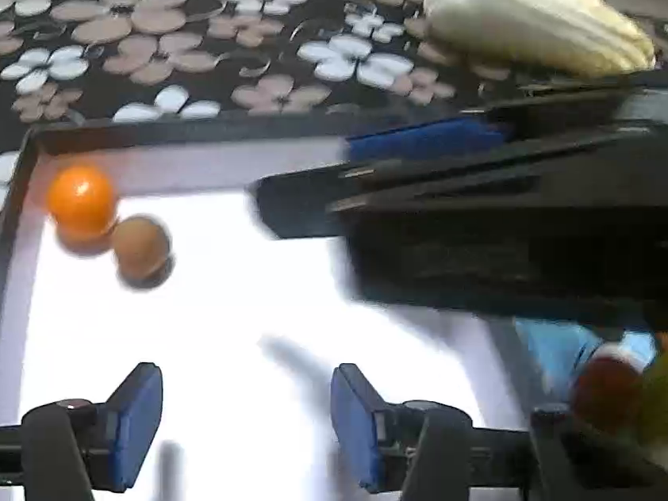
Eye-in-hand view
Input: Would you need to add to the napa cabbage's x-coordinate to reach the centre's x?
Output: no
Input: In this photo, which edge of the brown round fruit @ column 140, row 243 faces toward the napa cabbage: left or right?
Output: right
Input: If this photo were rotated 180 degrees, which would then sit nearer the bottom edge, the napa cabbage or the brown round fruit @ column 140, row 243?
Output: the napa cabbage
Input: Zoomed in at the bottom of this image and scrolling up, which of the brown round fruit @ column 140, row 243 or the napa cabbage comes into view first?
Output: the brown round fruit
